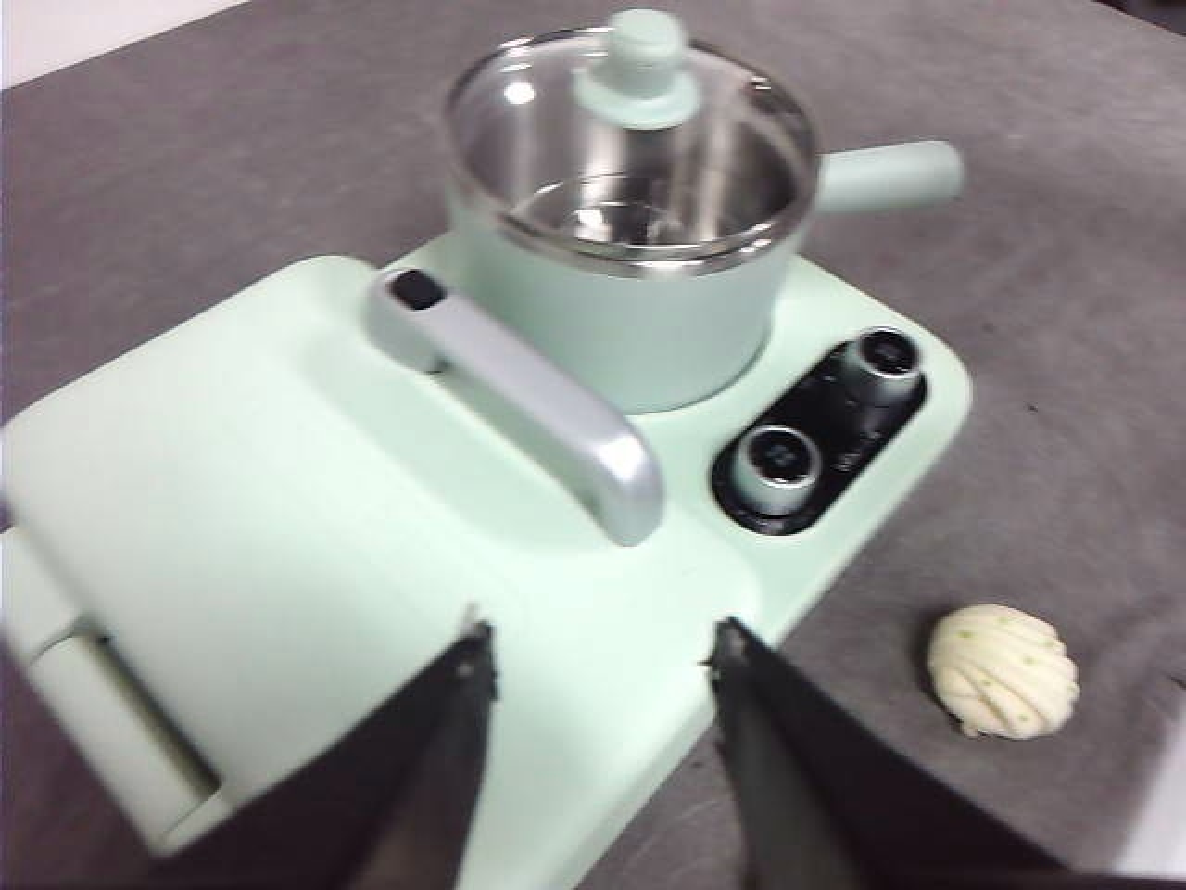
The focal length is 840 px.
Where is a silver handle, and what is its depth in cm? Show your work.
Position in the image: (427, 325)
Opposite edges: (376, 277), (660, 513)
Size in the image = sqrt((660 - 376)^2 + (513 - 277)^2) = 369 px
True size ≈ 13.7 cm
Distance from the camera = focal length * true size / size in the image = 840 * 13.7 / 369 = 31.2 cm
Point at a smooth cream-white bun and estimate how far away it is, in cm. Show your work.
Position in the image: (1003, 672)
Opposite edges: (1004, 607), (1004, 737)
Size in the image = 737 - 607 = 130 px
True size ≈ 5.2 cm
Distance from the camera = focal length * true size / size in the image = 840 * 5.2 / 130 = 33.6 cm
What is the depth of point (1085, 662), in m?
0.377
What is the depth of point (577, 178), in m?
0.370
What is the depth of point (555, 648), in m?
0.268
